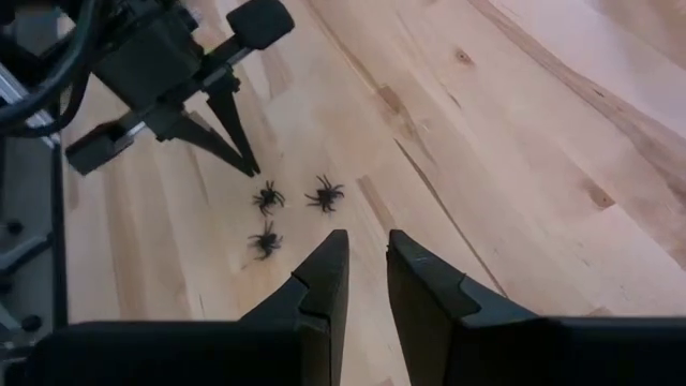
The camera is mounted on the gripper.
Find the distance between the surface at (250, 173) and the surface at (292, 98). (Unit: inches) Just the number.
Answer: 3.7
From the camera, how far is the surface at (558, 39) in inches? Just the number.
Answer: 10.2
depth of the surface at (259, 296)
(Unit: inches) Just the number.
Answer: 10.9
